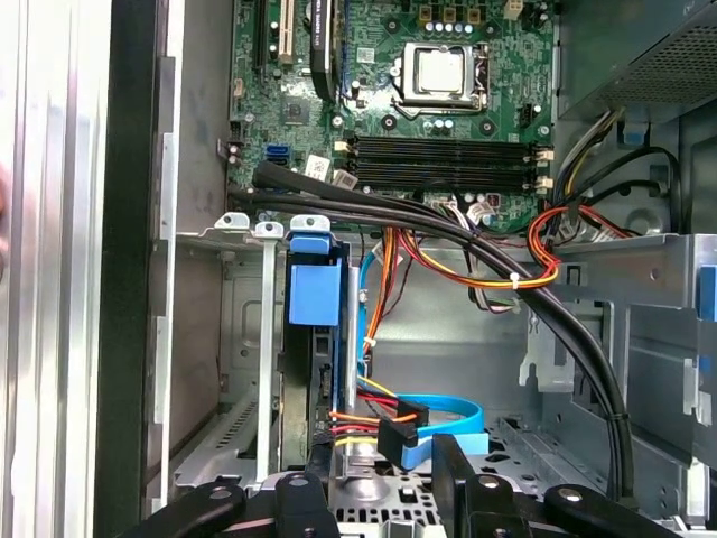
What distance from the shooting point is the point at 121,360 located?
0.575 feet

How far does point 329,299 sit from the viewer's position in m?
0.194

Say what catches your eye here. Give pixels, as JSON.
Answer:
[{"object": "cables", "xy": [471, 263]}]

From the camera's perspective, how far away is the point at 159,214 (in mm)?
182

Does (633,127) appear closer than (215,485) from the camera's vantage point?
No

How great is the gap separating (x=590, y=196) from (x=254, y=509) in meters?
0.325

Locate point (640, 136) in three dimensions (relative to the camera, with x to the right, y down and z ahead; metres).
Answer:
(0.221, -0.109, 0.345)

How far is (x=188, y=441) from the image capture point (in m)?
0.247

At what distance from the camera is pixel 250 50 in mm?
333

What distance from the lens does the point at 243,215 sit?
0.631ft

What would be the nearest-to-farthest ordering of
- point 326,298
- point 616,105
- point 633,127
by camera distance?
point 326,298 < point 616,105 < point 633,127

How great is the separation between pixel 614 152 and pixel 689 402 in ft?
0.744

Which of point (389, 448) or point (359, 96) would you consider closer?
point (389, 448)

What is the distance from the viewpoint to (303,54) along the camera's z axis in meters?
0.334

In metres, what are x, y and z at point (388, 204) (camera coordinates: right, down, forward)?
(0.018, -0.042, 0.268)

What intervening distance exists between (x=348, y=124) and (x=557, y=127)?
165mm

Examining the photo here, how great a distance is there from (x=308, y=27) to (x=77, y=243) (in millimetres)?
247

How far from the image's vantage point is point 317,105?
334 millimetres
